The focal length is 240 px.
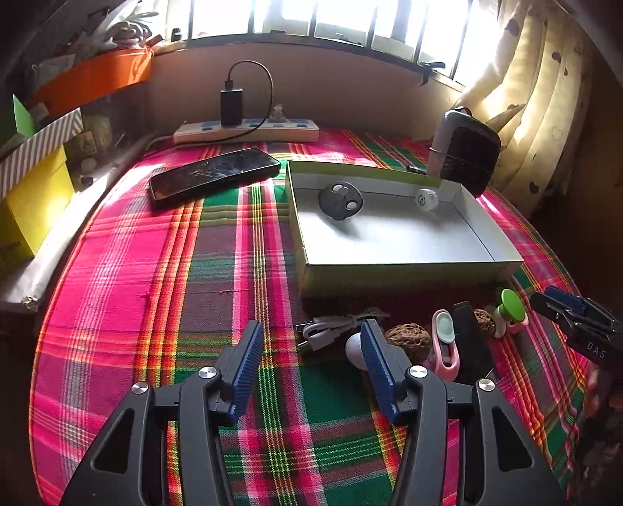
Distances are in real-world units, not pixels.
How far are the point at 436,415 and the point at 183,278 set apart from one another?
175 millimetres

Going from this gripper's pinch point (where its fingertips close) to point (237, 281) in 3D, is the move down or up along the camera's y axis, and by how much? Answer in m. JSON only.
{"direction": "up", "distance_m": 0.023}

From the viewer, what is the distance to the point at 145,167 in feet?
0.908

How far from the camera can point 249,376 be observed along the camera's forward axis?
0.284ft

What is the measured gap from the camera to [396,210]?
0.842 feet

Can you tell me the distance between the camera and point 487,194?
0.387 metres

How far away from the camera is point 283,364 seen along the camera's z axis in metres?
0.132

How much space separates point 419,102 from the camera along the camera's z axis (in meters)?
0.487

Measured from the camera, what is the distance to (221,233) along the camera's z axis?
0.199 m

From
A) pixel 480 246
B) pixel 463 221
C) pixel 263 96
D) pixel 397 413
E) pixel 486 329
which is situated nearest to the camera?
pixel 397 413

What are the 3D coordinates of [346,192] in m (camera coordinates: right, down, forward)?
(0.034, -0.071, 0.225)

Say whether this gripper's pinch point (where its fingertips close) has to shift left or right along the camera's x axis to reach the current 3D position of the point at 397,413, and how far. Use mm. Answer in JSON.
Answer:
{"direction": "right", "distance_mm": 28}

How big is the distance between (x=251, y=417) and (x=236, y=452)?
2.3 centimetres

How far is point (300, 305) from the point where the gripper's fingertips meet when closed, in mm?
32

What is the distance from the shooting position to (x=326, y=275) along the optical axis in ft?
0.483

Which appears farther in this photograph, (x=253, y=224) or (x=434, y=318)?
(x=253, y=224)

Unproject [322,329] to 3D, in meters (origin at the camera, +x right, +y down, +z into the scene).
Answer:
(0.007, 0.038, 0.139)

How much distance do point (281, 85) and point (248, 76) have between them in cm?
8.0

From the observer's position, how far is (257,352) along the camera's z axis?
0.338ft

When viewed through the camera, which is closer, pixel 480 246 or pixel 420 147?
pixel 480 246

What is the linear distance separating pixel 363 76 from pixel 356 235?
47.9 centimetres

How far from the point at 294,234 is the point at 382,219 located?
105 mm

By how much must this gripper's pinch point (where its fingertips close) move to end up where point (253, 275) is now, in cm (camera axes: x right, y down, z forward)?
(-4.3, -2.7, 4.3)

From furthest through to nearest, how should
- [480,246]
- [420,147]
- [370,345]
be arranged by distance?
[420,147]
[480,246]
[370,345]

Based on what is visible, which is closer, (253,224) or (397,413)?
(397,413)

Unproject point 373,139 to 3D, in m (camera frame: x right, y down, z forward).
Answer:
(0.138, -0.276, 0.466)

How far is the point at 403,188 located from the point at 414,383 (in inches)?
9.97
